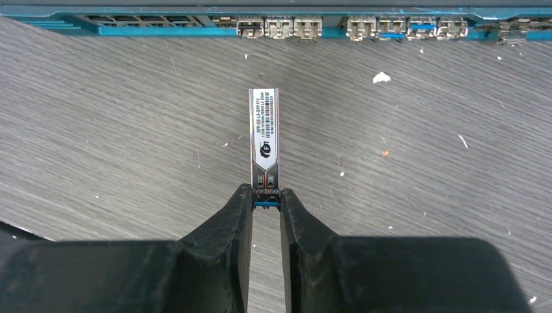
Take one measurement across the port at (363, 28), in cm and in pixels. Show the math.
Actual size ≈ 1.4 cm
Edges: (347, 28), (375, 29)
Apparent size = √((375 − 347)² + (29 − 28)²) = 28 px
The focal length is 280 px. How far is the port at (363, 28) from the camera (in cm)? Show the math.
Distance from the camera = focal length × actual size ÷ apparent size = 280 × 1.4 ÷ 28 = 14.0 cm
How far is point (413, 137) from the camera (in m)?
0.176
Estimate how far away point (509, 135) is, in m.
0.172
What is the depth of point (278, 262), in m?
0.197
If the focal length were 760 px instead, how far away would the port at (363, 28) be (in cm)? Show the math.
Distance from the camera = focal length × actual size ÷ apparent size = 760 × 1.4 ÷ 28 = 38.0 cm
